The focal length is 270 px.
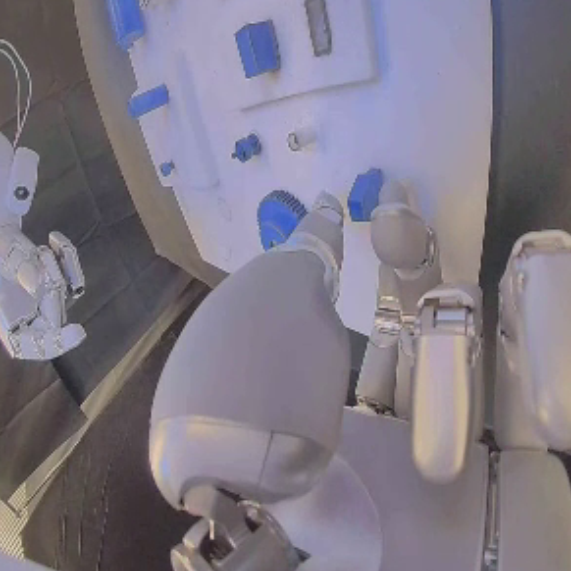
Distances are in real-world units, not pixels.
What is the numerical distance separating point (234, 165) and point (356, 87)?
13.5 centimetres

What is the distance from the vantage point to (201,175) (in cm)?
25.2

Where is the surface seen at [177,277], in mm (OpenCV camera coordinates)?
(-579, -28, 1388)

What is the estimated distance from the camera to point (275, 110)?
0.521 feet

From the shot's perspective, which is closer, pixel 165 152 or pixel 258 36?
pixel 258 36

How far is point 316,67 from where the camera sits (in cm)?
11.5

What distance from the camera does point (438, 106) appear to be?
0.295 feet

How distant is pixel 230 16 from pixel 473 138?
0.157m

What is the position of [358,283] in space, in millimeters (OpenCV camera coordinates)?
(52, -1, 186)

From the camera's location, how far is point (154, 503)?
0.651 metres

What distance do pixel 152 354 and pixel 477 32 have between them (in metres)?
1.300

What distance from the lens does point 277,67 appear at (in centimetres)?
12.8

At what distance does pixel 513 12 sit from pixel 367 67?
0.214 feet

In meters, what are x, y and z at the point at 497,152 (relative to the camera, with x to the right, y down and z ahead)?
(0.090, -0.046, 0.083)

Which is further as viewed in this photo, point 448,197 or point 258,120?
point 258,120

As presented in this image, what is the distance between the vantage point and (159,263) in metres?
1.281

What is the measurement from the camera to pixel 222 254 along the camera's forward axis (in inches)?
13.36

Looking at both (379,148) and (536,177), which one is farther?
(379,148)

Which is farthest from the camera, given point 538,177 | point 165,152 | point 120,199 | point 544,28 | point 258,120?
point 120,199

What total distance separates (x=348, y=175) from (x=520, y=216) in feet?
0.317

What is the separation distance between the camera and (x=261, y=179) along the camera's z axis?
206 millimetres

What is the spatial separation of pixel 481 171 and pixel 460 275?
0.167 feet

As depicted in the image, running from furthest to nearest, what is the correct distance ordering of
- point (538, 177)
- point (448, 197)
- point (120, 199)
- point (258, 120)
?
point (120, 199) → point (258, 120) → point (448, 197) → point (538, 177)
